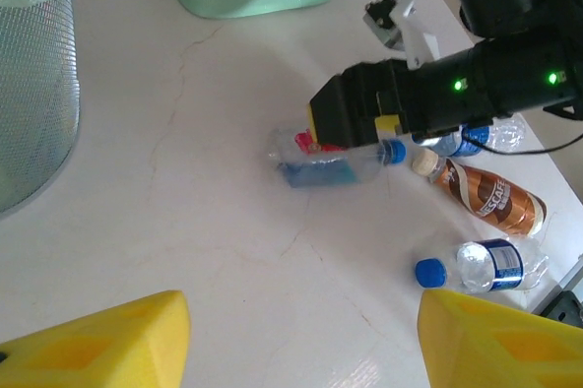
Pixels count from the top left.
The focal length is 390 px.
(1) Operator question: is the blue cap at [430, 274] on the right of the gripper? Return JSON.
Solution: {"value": true}
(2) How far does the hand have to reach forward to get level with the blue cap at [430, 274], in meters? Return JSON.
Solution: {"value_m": 0.251}
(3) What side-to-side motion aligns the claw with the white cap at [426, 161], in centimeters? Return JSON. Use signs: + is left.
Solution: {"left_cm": -15.3}
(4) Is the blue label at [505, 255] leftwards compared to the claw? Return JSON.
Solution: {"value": false}
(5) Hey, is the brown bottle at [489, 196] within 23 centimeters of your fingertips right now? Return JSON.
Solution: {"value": false}
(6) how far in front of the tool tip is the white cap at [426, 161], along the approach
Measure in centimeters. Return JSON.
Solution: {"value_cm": 35.5}
